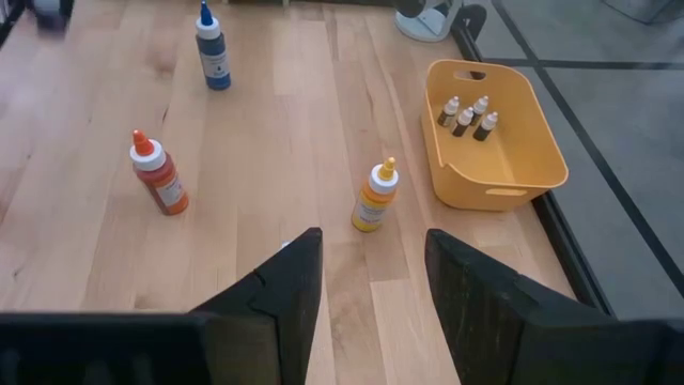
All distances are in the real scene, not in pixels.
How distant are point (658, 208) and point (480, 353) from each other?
2.113 meters

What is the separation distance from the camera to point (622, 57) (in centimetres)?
229.2

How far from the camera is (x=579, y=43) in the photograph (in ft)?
7.619

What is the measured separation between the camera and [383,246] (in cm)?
40.1

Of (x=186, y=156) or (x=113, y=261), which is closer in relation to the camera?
(x=113, y=261)

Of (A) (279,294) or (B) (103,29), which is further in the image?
(B) (103,29)

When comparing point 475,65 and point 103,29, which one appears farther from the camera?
point 103,29

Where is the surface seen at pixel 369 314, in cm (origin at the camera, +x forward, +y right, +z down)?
(35.7, 2.9, 12.9)

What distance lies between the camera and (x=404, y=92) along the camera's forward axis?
1.794 ft

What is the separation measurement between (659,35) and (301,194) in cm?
333.4

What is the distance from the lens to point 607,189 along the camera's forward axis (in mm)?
1622

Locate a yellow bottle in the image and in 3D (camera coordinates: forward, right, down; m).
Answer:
[374,200], at (0.350, 0.033, 0.011)

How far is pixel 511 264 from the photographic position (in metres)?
0.410

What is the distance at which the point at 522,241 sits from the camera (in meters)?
0.430

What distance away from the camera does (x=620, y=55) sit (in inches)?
90.77

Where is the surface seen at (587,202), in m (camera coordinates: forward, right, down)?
(1.564, 1.120, 0.059)

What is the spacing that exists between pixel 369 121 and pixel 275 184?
0.171 metres

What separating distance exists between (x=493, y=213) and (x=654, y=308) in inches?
55.19
